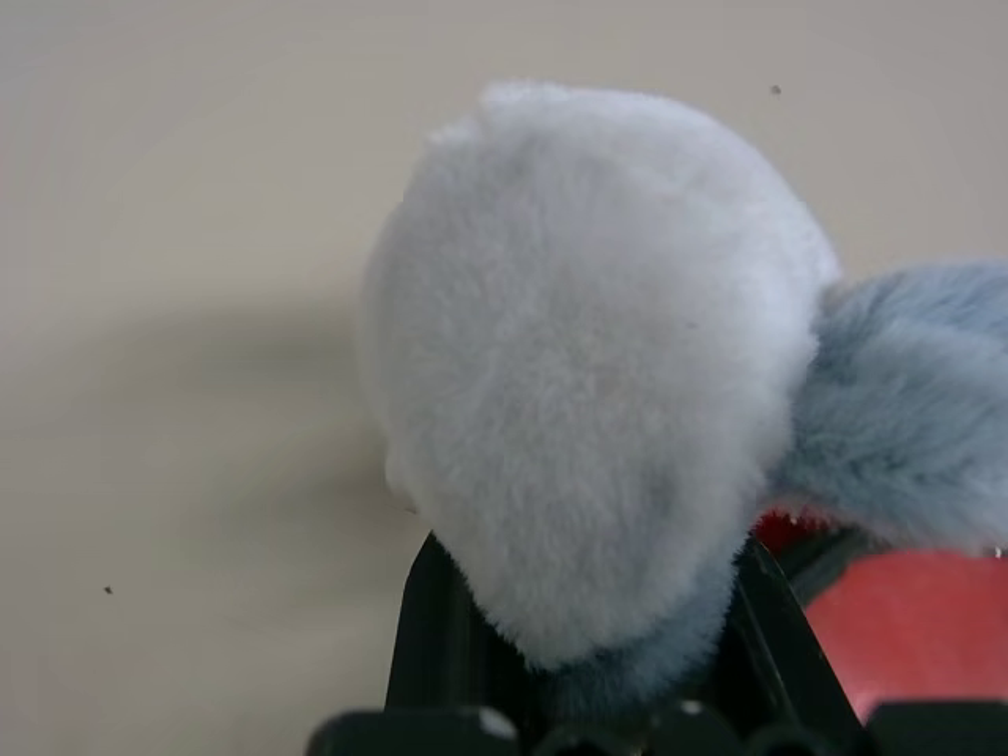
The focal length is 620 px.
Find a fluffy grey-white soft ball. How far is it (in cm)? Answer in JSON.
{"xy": [589, 364], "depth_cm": 6.0}
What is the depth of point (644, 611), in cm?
6.1
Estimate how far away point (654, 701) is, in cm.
6.3
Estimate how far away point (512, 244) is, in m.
0.066
